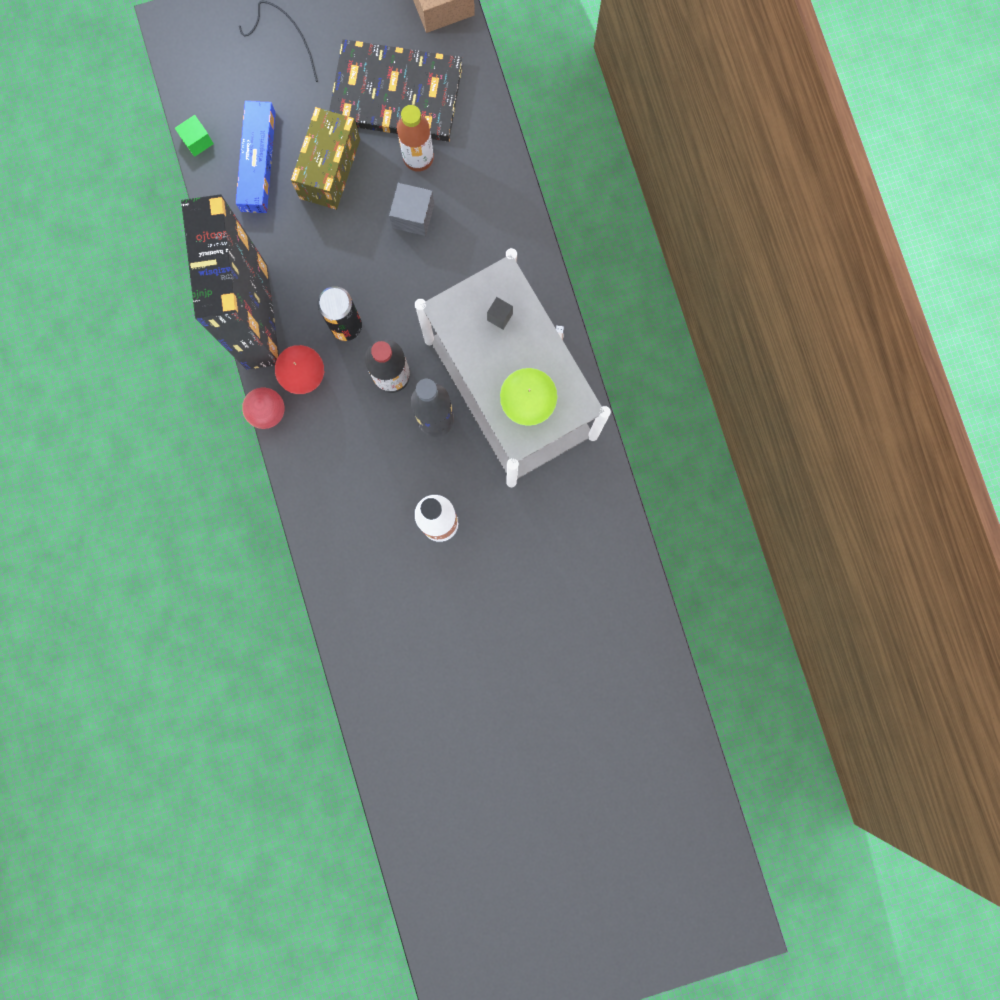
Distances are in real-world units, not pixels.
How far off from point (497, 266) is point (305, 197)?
41.5 cm

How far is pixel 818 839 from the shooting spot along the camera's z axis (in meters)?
2.325

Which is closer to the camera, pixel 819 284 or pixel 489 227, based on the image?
pixel 819 284

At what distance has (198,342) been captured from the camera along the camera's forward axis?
244.9cm

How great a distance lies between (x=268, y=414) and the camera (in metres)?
1.735

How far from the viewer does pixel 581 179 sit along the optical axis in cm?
249.1

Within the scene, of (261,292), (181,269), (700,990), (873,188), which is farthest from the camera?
(181,269)

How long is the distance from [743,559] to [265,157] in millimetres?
1296

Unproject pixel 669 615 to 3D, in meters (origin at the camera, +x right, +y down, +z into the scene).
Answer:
(0.273, 0.186, 1.758)

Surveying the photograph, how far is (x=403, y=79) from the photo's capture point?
1.837 meters

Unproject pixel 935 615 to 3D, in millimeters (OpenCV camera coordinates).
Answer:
(620, 165, 1554)

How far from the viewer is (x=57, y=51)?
252.7 centimetres

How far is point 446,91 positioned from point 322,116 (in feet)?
0.715

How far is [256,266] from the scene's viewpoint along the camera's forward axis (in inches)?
67.60

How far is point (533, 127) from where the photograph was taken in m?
2.505

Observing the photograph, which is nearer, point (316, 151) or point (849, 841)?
point (316, 151)

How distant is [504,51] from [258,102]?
901 mm
